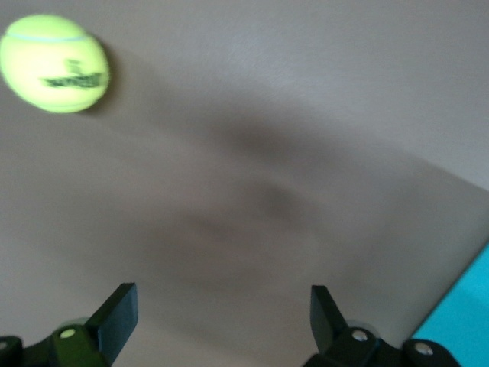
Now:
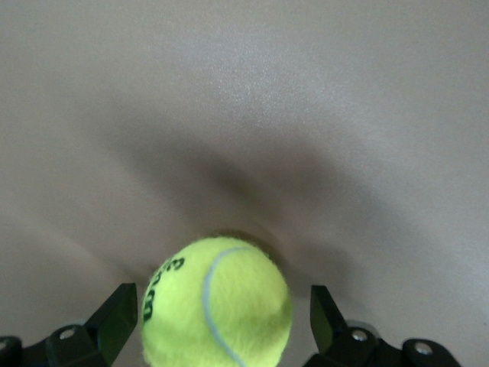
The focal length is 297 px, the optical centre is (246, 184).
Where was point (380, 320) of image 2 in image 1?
[312, 159]
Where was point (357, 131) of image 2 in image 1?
[264, 43]
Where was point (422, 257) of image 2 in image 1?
[325, 111]
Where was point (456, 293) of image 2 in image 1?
[351, 128]
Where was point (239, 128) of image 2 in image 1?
[195, 61]
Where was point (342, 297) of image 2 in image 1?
[285, 150]
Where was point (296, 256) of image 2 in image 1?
[250, 132]
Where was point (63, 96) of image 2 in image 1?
hidden
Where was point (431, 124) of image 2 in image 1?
[305, 27]
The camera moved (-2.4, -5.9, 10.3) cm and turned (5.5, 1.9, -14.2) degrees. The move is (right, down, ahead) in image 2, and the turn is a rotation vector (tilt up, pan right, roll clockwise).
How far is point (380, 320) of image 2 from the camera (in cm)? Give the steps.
In image 1: (312, 159)
Lens distortion: small
Corrected for the turn = (312, 159) rotated by (-5.5, -1.9, 14.2) degrees = (302, 203)
Disparity in y = 203 - 320 = -117 px
Pixels from centre = 203 - 184 = 19 px
Depth = (focal length * move down - pixels from centre * move ahead) / disparity = (297 * (-5.9) - 19 * 10.3) / (-117) = (-1752.3 - 195.7) / (-117) = -1948 / (-117) = 16.6 cm
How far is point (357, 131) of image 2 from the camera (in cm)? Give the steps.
In image 1: (264, 43)
Lens distortion: small
Corrected for the turn = (264, 43) rotated by (-5.5, -1.9, 14.2) degrees = (283, 84)
Disparity in x = 283 - 357 = -74 px
Pixels from centre = 283 - 246 = 37 px
Depth = (focal length * move right - pixels from centre * move ahead) / disparity = (297 * (-2.4) - 37 * 10.3) / (-74) = (-712.8 - 381.1) / (-74) = -1093.9 / (-74) = 14.8 cm
